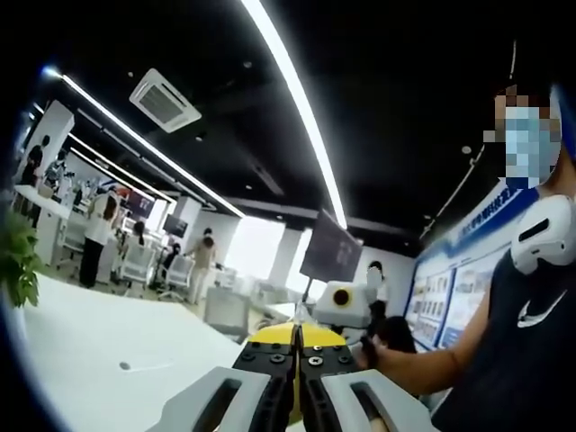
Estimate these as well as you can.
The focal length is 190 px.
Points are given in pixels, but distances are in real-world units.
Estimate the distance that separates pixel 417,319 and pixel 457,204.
~6.6 feet
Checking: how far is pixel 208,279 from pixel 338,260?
~11.4 feet
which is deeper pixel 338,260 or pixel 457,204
Pixel 457,204
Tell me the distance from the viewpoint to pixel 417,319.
~8.4 feet
